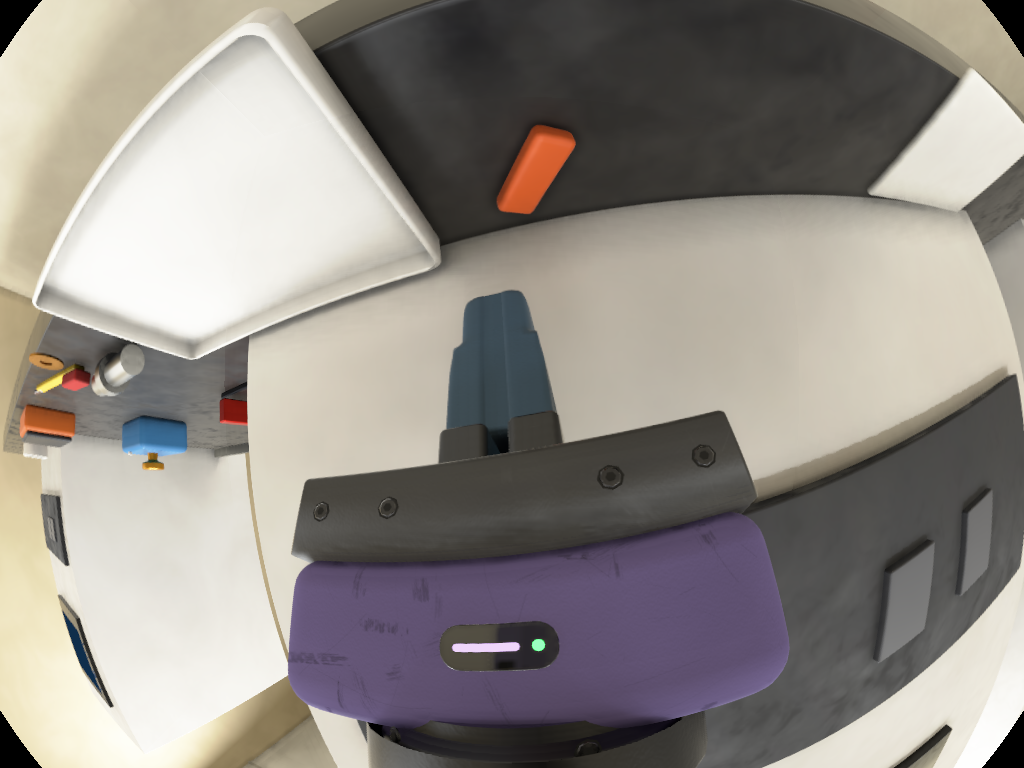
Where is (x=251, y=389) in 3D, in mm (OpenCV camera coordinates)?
(-207, 4, 240)

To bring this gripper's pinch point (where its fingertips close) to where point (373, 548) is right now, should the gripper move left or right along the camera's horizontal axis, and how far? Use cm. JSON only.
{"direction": "left", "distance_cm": 2.5}

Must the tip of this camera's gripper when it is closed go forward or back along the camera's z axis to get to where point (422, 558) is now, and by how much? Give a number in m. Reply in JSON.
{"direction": "back", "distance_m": 0.070}

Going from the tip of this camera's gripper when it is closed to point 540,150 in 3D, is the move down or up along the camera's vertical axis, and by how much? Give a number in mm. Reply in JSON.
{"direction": "up", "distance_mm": 91}

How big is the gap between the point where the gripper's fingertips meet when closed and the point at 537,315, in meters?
0.084

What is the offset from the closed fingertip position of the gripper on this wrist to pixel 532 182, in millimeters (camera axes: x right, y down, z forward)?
(13, -86, 39)

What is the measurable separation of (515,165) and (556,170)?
0.068 feet

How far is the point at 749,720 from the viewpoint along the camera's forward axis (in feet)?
0.409

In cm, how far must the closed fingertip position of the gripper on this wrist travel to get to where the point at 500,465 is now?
7.0

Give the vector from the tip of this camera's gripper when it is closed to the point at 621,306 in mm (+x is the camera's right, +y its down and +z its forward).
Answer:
(65, -27, 71)

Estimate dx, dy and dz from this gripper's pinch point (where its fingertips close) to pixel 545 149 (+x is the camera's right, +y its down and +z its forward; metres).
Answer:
(0.018, -0.092, 0.016)

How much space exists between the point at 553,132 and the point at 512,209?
55mm

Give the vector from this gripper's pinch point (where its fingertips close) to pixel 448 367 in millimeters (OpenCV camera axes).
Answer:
(-35, 8, 83)

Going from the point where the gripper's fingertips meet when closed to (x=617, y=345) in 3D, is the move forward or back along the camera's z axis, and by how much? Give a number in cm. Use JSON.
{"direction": "forward", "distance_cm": 6.8}

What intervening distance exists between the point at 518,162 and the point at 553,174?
0.76 inches

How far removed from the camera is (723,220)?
0.200m

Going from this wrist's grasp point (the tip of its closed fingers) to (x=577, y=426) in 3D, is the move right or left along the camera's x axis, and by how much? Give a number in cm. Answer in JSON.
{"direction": "right", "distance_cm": 3.7}

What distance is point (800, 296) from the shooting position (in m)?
0.182

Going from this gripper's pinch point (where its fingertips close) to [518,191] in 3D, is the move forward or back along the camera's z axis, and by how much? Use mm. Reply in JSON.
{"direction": "forward", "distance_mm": 44}

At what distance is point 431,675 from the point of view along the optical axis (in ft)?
0.146
